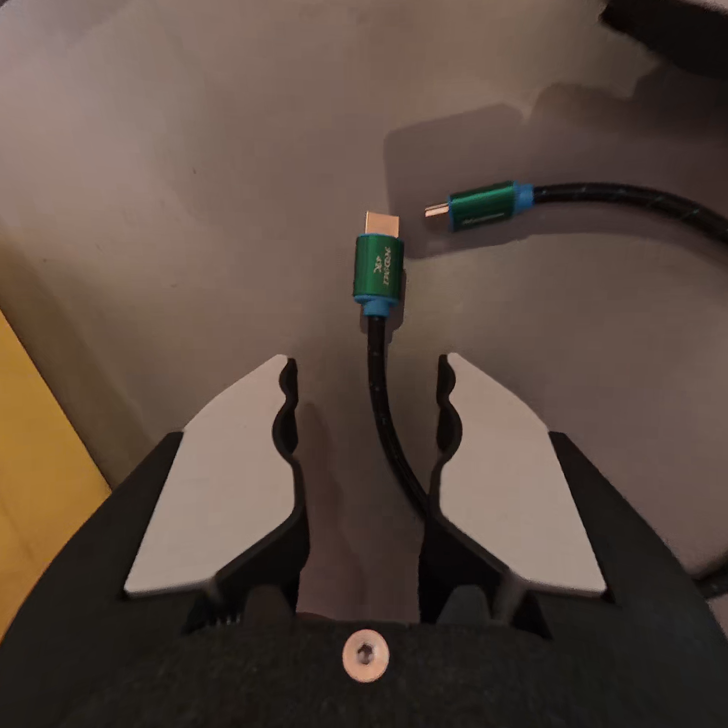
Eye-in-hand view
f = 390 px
The real-world distance between the grey table @ (161, 177) and point (721, 567) is approximately 295 millimetres.
The real-world distance between point (719, 550) and point (227, 125) is approximately 283 millimetres.
The real-world distance between point (137, 149) and point (86, 494) is approximately 178 millimetres.
The real-world distance between point (710, 625) and point (421, 142) is approximately 197 millimetres.
The camera sees the grey table @ (161, 177) at a depth of 210 millimetres.
